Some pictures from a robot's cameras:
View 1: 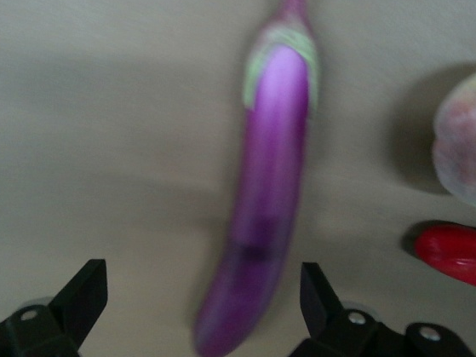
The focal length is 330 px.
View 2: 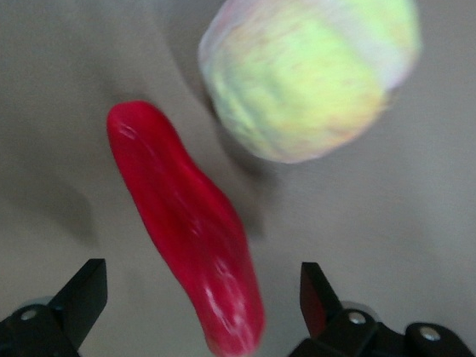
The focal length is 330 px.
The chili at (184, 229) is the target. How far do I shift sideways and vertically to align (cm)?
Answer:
left 0.8 cm and up 3.1 cm
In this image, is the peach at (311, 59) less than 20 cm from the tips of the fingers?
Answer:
yes
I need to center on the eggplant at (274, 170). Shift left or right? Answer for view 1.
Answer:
right
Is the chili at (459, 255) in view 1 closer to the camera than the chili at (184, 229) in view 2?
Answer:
no
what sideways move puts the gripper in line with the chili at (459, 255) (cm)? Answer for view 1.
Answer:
right 14.8 cm
